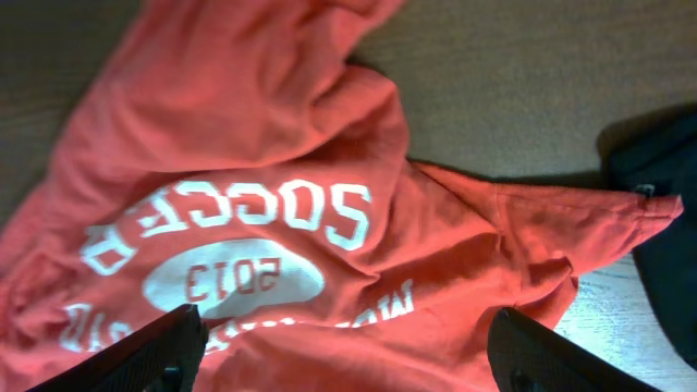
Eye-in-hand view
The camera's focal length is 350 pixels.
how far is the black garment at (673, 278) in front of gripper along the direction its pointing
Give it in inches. 5.0 in forward.
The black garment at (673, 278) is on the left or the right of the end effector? Looks like right.
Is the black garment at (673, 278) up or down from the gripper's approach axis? You'd move down.
